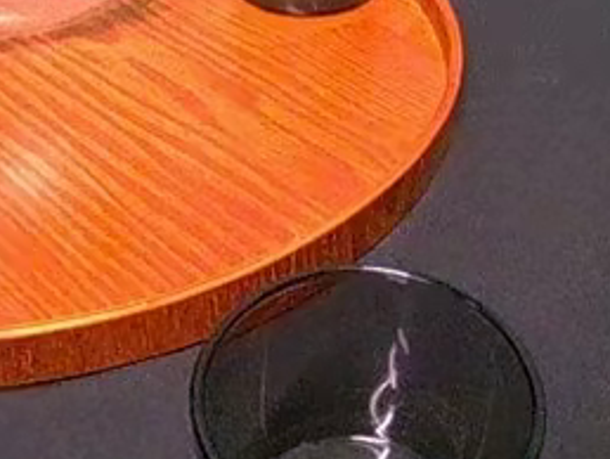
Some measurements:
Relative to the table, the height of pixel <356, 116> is 0.0 cm.
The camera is 19.3 cm above the table.
